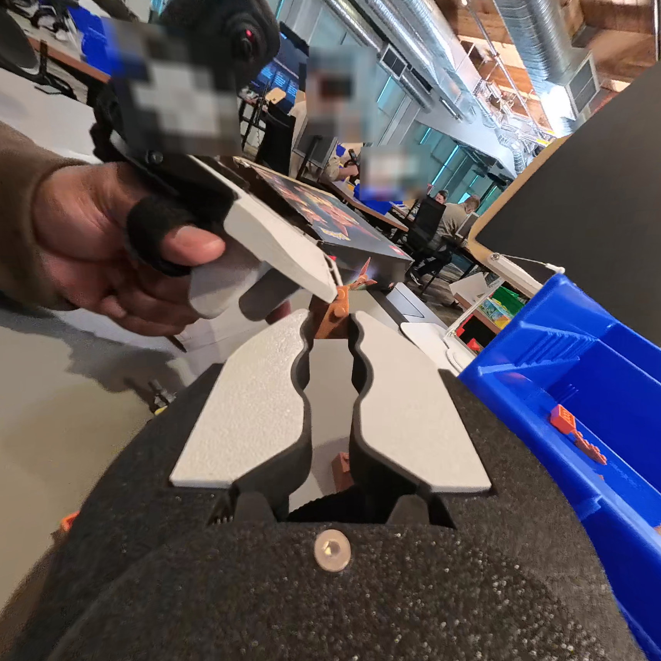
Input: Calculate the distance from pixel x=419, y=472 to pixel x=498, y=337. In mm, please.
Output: ~97 millimetres
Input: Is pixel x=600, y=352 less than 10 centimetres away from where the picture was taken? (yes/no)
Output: no
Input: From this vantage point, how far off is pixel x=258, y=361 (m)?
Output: ~0.096 metres
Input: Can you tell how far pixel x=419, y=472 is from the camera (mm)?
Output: ~65 millimetres
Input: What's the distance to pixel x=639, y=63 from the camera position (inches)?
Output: ~130.2 inches
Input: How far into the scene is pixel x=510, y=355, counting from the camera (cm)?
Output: ~15.9 centimetres
